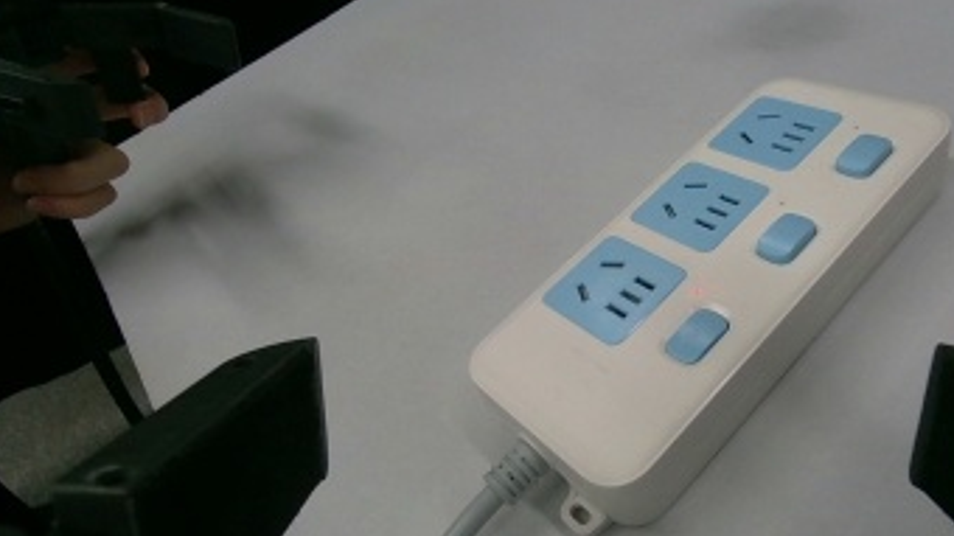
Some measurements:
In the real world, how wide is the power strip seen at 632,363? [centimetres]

It measures about 7.4 centimetres.

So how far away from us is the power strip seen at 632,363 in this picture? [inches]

Somewhere near 6.7 inches.

